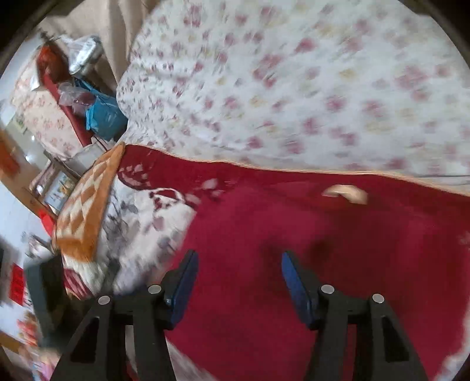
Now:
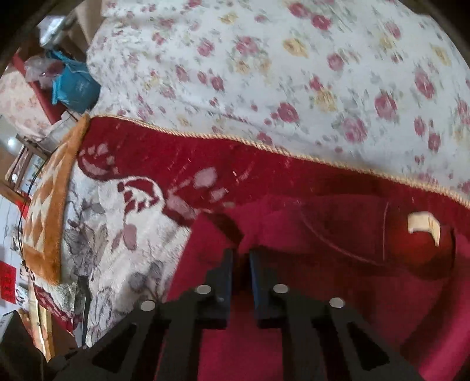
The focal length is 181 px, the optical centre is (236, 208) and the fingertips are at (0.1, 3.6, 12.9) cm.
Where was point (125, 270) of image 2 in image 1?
[154, 243]
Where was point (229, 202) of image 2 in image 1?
[222, 196]
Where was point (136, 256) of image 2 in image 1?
[163, 233]
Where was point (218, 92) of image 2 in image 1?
[217, 133]
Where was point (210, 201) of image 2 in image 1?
[213, 196]
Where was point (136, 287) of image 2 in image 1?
[161, 253]
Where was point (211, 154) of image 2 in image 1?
[212, 171]
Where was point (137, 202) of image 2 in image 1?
[163, 204]
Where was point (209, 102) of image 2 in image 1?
[211, 139]
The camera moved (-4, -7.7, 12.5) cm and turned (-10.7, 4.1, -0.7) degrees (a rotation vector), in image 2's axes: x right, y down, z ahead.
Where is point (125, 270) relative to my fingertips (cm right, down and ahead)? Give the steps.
In image 1: (154, 243)
Lens distortion: too large to triangulate
Depth ≈ 19.0 cm
Right of the camera ≈ -14.1 cm
Down from the camera ≈ 8.0 cm
Offset = (right, down, depth) - fingertips = (-14.1, 8.0, 19.0) - (0.1, 3.6, 12.9) = (-14.2, 4.4, 6.1) cm
Between the fingers? no
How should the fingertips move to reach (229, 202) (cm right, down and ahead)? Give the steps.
In image 1: (222, 196)
Lens distortion: small
Corrected for the turn = (222, 196) rotated by (10.7, -4.1, 0.7) degrees = (209, 161)
Parallax in y = 161 - 202 = -41 px
Pixels from centre = 161 - 208 = -47 px
Depth = (focal length * move down - pixels from centre * move ahead) / parallax = (181 * (-7.7) - (-47) * 12.5) / (-41) = (-1393.7 - (-587.5)) / (-41) = -806.2 / (-41) = 19.7 cm
Right of the camera = (x - centre x) * depth / focal length = (229 - 236) * 19.7 / 181 = -0.8 cm
Down from the camera = (y - centre y) * depth / focal length = (202 - 208) * 19.7 / 181 = -0.7 cm
Offset = (right, down, depth) - fingertips = (-0.8, -0.7, 19.7) - (0.1, 3.6, 12.9) = (-0.9, -4.3, 6.8) cm
Between the fingers? no
